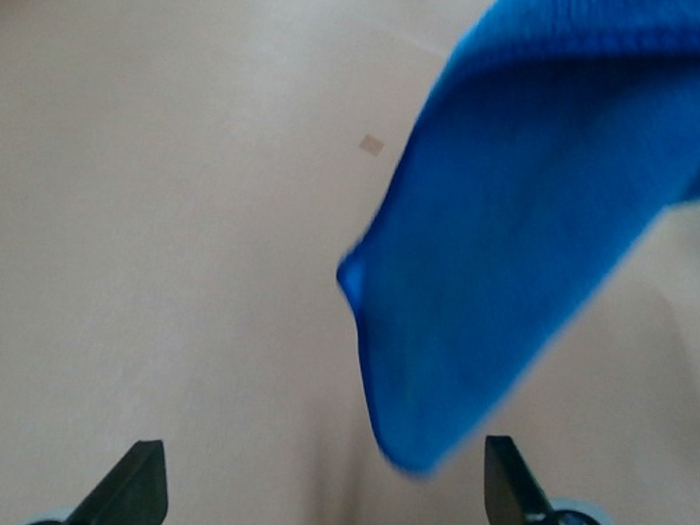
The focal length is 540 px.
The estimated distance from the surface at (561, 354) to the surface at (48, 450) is 17.4 in.
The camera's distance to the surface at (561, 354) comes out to 20.9 in.
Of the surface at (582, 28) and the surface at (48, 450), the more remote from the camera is the surface at (48, 450).
